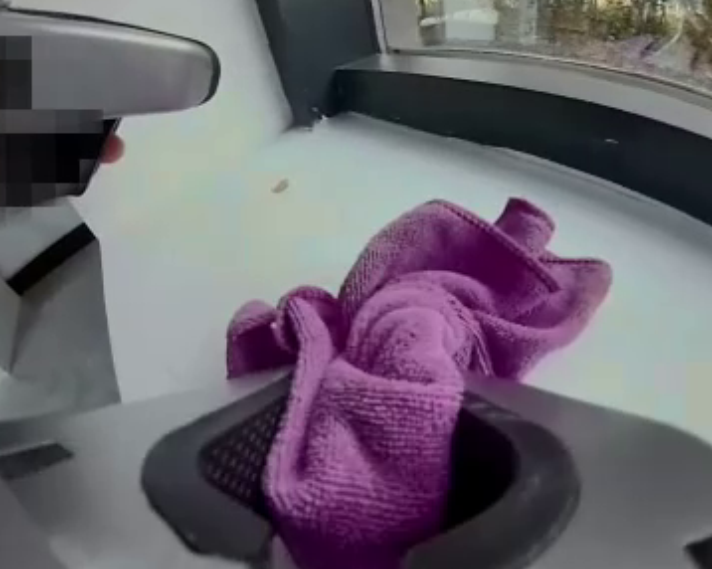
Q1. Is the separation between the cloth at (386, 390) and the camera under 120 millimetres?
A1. Yep.

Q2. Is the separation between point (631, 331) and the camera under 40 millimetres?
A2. Nope.

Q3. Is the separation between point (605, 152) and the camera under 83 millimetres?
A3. Nope.

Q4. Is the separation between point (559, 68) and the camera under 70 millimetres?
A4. Nope.

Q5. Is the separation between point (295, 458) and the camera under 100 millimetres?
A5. Yep.

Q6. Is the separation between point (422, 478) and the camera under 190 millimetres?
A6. Yep.

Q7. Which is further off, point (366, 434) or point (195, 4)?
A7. Point (195, 4).

